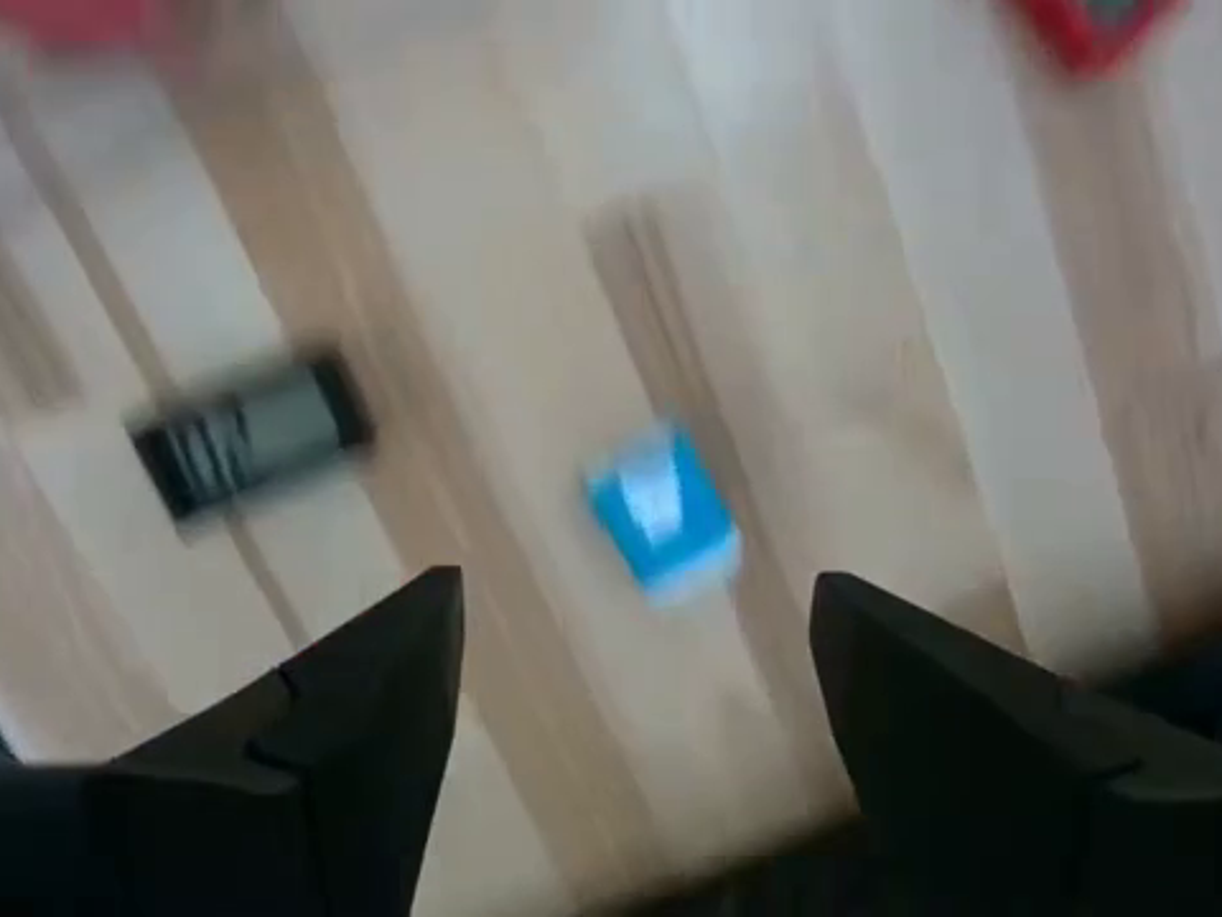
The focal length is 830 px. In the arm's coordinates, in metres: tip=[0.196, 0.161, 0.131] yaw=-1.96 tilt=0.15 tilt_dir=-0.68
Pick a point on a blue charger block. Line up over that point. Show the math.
Blue charger block: pixel (650, 492)
Spot straight below the gripper: (575, 421)
Gap right in the image ≈ 0.018 m
Gap up in the image ≈ -0.015 m
Image right, in the arm's axes = (cos(yaw), sin(yaw)) = (cos(-1.96), sin(-1.96)) = (-0.379, -0.925)
Image up, in the arm's axes = (-sin(yaw), cos(yaw)) = (0.925, -0.379)
Move = gap right * image right + gap up * image up = 0.018 * (-0.379, -0.925) + (-0.015) * (0.925, -0.379) = (-0.021, -0.011) m
Goal = tip + move = (0.196, 0.161) + (-0.021, -0.011) = (0.175, 0.150) m
Length of the move = sqrt((-0.021)^2 + (-0.011)^2) = 0.024 m
Already lined up (within 0.02 m)? 0.024 >= 0.02, so no
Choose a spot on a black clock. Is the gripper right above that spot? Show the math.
Black clock: pixel (276, 424)
Spot straight below the gripper: (575, 421)
Gap right in the image ≈ -0.086 m
Gap up in the image ≈ 0.001 m
Image right, in the arm's axes = (cos(yaw), sin(yaw)) = (cos(-1.96), sin(-1.96)) = (-0.379, -0.925)
Image up, in the arm's axes = (-sin(yaw), cos(yaw)) = (0.925, -0.379)
Move = gap right * image right + gap up * image up = -0.086 * (-0.379, -0.925) + 0.001 * (0.925, -0.379) = (0.034, 0.079) m
Goal = tip + move = (0.196, 0.161) + (0.034, 0.079) = (0.230, 0.240) m
Length of the move = sqrt(0.034^2 + 0.079^2) = 0.086 m
Lined up (within 0.02 m)? 0.086 >= 0.02, so no
